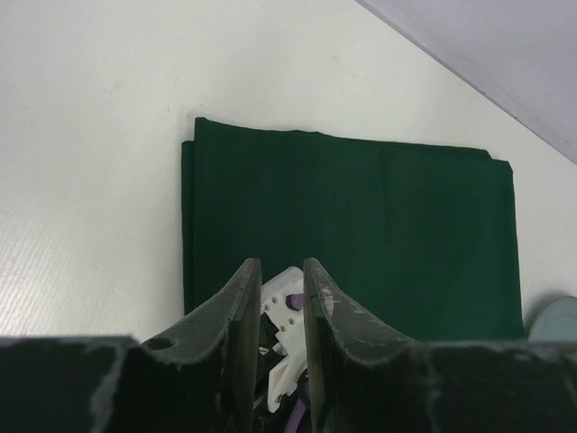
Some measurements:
Relative to the camera, the point at (370, 78) is deeper than the point at (10, 263) by 17.8 cm.
Given the point at (446, 218) and the point at (66, 215), the farther one from the lens is the point at (446, 218).
The depth of the point at (424, 115) is 51.0 cm.
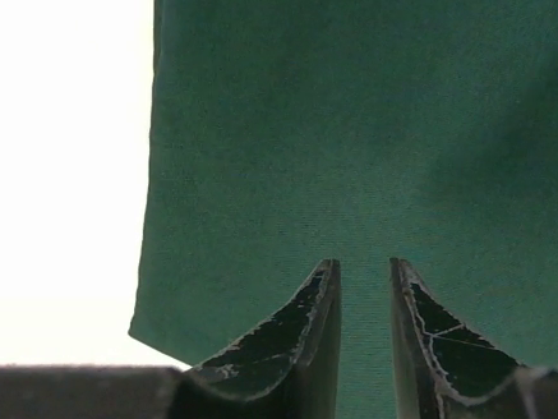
Given the point at (363, 243) and the point at (372, 54), the farther one from the lens is the point at (363, 243).
The depth of the point at (547, 245) is 16.1 cm.
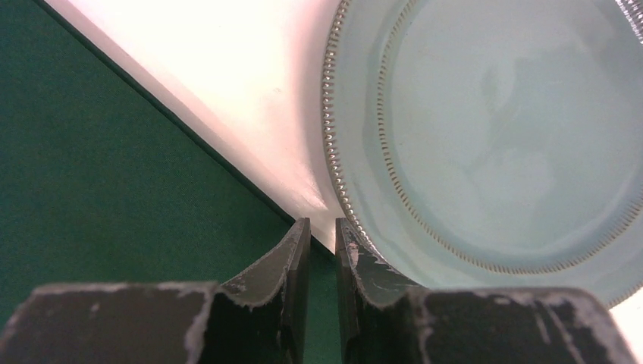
The depth of the point at (152, 224) is 14.0 cm.
